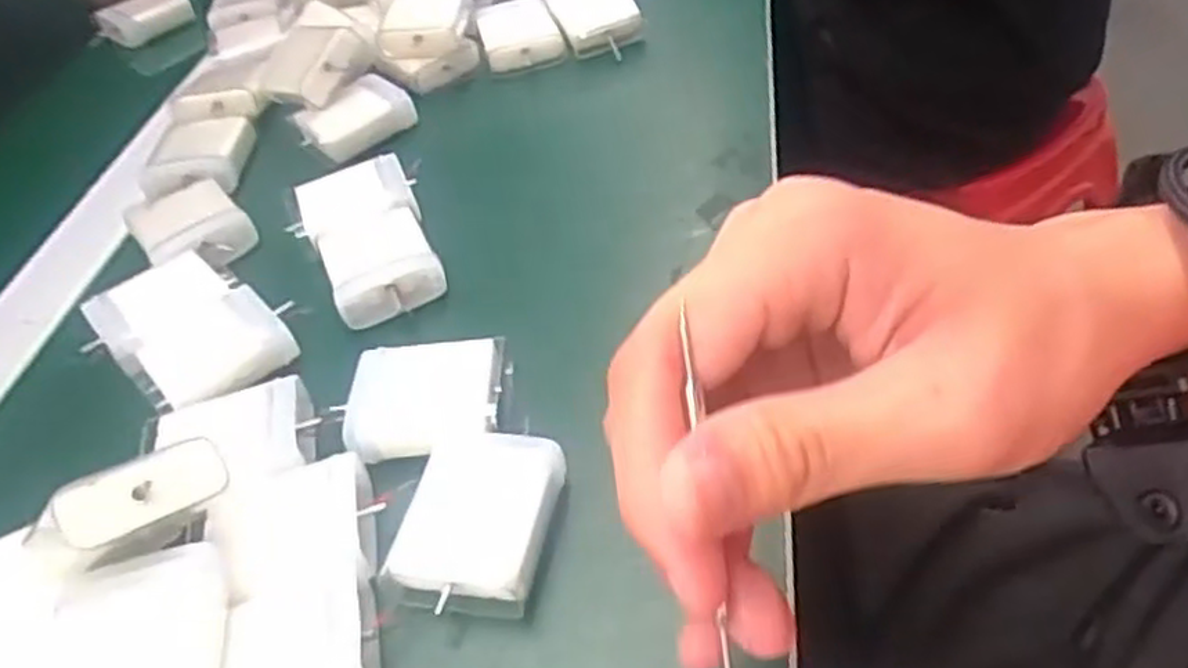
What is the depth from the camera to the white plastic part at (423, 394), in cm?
32.7
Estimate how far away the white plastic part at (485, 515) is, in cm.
28.8
